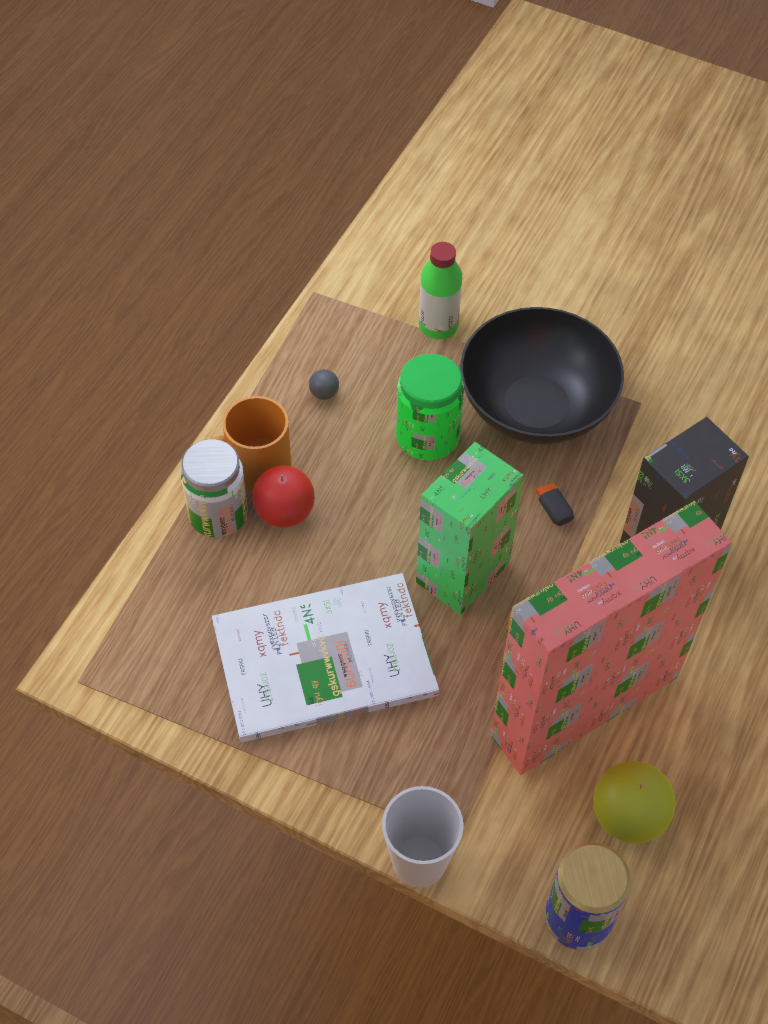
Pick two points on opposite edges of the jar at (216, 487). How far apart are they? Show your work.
Physical size ≈ 6.6 cm
Opposite edges: (184, 491), (244, 484)
Apparent size = sqrt((244 - 184)^2 + (491 - 484)^2) = 60 px
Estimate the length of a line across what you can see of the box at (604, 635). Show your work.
Physical size ≈ 26.7 cm
Opposite edges: (495, 704), (724, 561)
Apparent size = sqrt((724 - 495)^2 + (704 - 561)^2) = 270 px
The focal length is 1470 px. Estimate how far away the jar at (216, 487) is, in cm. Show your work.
Depth = focal length * physical size / apparent size = 1470 * 6.6 / 60 = 161.7 cm
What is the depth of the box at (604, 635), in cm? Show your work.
Depth = focal length * physical size / apparent size = 1470 * 26.7 / 270 = 145.4 cm
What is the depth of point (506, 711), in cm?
144.7
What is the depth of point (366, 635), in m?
1.573
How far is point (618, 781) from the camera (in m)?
1.431
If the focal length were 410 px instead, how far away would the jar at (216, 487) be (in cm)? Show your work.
Depth = focal length * physical size / apparent size = 410 * 6.6 / 60 = 45.1 cm
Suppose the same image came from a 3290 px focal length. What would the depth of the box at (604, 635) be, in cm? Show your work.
Depth = focal length * physical size / apparent size = 3290 * 26.7 / 270 = 325.3 cm
